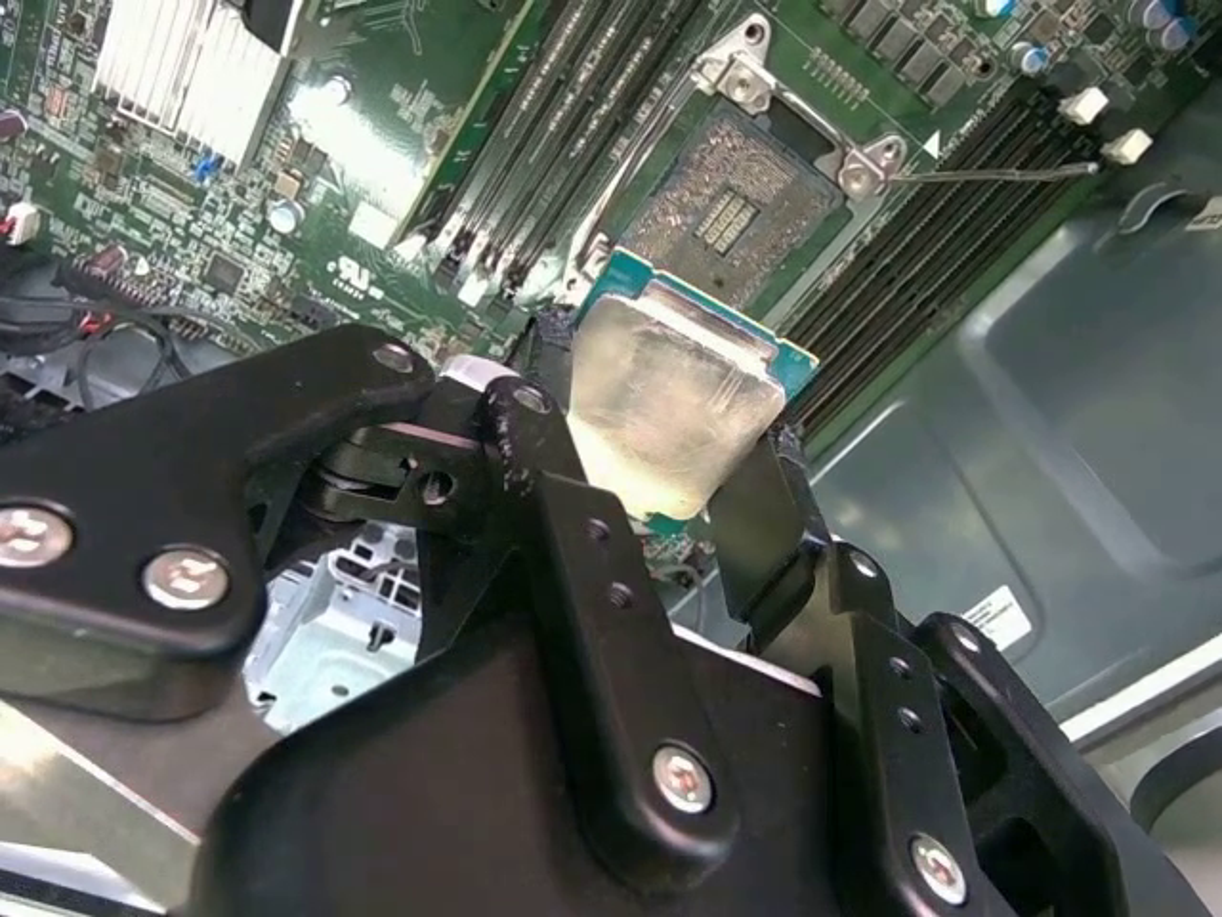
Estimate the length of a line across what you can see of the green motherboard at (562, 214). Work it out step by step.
True size ≈ 33.6 cm
Edges: (44, 214), (1066, 214)
Size in the image = 1066 − 44 = 1022 px
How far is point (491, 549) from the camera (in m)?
0.097
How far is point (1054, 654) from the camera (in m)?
0.179
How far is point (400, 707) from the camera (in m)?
0.064
